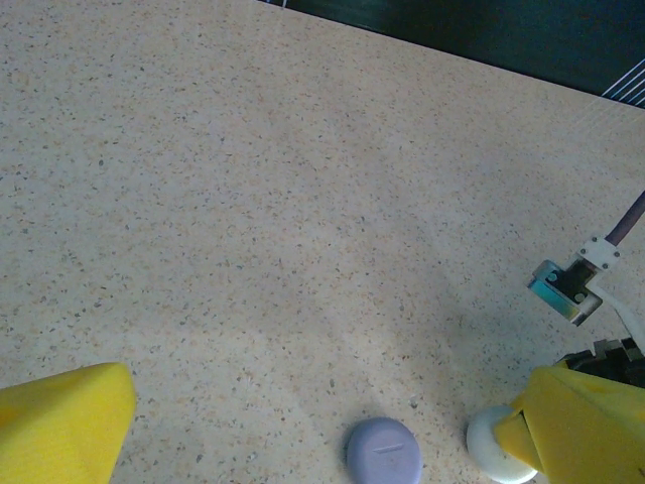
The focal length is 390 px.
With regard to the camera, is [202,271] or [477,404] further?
[477,404]

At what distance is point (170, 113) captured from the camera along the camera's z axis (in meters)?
0.33

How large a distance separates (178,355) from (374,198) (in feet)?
0.69

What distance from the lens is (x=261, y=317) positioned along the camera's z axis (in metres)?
0.28

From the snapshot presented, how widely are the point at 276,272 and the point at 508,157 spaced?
317 millimetres

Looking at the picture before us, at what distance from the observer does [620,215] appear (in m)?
0.47

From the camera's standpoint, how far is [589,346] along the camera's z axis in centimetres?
36.3

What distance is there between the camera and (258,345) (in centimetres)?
26.9

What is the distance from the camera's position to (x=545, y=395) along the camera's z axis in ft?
0.28

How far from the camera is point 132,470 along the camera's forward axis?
0.22m

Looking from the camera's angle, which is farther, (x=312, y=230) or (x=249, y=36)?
(x=249, y=36)

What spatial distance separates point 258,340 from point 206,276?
0.06m

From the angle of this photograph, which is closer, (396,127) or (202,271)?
(202,271)

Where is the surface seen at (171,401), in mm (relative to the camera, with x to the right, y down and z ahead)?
(-92, 98, 238)

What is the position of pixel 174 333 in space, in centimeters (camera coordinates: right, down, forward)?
(-9.6, 6.0, 25.6)

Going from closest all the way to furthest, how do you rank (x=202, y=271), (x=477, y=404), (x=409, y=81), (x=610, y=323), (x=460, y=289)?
1. (x=202, y=271)
2. (x=477, y=404)
3. (x=460, y=289)
4. (x=610, y=323)
5. (x=409, y=81)

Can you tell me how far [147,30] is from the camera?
36.3 centimetres

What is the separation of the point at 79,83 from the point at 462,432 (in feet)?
1.33

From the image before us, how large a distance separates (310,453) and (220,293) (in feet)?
0.40

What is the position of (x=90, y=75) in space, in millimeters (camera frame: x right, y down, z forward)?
(-193, -138, 322)

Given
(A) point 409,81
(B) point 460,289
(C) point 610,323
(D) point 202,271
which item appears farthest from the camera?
(A) point 409,81

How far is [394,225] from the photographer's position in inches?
13.90

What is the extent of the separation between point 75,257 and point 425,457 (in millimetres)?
274
